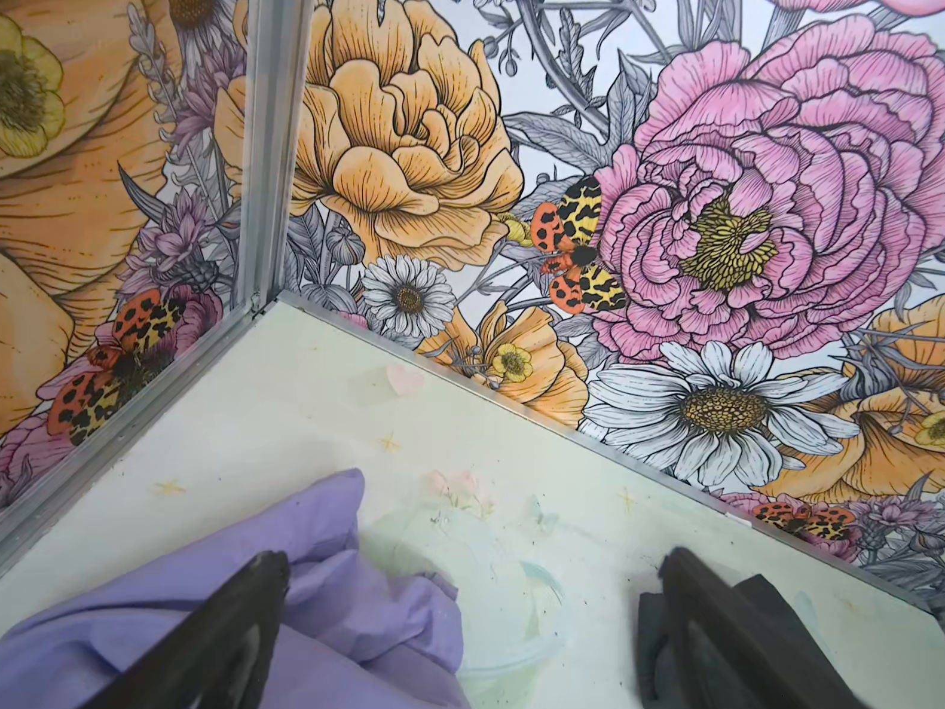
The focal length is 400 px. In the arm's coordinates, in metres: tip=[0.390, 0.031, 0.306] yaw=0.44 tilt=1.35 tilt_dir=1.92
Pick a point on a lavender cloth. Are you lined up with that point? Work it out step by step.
Lavender cloth: at (367, 648)
Where the gripper would land if lowered straight down: below the picture
Offset right in the picture ≈ 0.024 m
Offset up in the picture ≈ 0.048 m
Picture right, in the arm's axes = (cos(yaw), sin(yaw)) = (cos(0.44), sin(0.44)) = (0.905, 0.426)
Picture up, in the arm's axes = (-sin(yaw), cos(yaw)) = (-0.426, 0.905)
Move = offset right · picture right + offset up · picture up = 0.024 · (0.905, 0.426) + 0.048 · (-0.426, 0.905) = (0.001, 0.054) m
Target = tip + move = (0.390, 0.031) + (0.001, 0.054) = (0.391, 0.085) m
Length of the move = √(0.001² + 0.054²) = 0.054 m
Lined up (within 0.02 m)? 0.054 ≥ 0.02, so no
